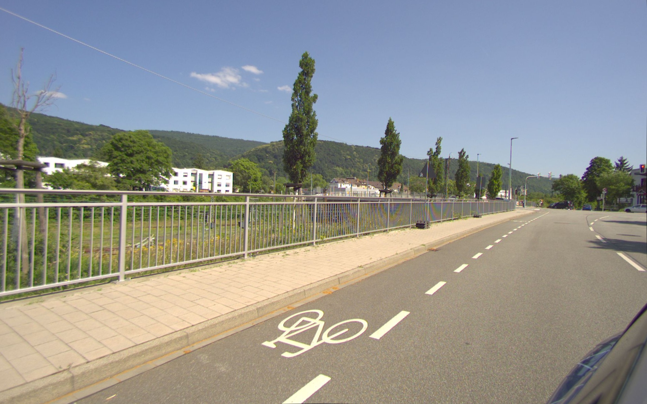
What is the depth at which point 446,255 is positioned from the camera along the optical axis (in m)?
8.81

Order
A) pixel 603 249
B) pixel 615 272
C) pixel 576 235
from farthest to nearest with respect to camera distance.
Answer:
pixel 576 235 > pixel 603 249 > pixel 615 272

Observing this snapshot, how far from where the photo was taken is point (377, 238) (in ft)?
34.7

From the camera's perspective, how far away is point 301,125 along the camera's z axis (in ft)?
35.5

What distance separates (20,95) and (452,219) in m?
19.7

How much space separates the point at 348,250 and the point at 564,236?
10.6m

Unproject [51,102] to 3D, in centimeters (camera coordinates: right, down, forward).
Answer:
(-468, -160, 585)

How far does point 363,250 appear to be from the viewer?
8423 millimetres

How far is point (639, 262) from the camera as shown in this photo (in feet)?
26.2

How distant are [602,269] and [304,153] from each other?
8136 mm

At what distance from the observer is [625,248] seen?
10.3 metres

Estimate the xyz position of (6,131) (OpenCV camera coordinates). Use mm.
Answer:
(-57348, -11848, 61283)

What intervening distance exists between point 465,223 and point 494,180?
2511 centimetres

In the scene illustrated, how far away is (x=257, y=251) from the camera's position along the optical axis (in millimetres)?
7247

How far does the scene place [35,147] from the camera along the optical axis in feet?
221

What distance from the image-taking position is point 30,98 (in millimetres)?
5688

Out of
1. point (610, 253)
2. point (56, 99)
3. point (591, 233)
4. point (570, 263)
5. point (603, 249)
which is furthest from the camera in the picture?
point (591, 233)

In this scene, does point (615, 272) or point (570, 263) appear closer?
point (615, 272)

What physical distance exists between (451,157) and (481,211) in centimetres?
2999

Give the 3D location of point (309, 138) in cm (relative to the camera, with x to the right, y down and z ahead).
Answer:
(-33, -188, 1088)

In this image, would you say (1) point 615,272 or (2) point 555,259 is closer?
(1) point 615,272

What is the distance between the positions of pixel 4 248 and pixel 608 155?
101407 millimetres
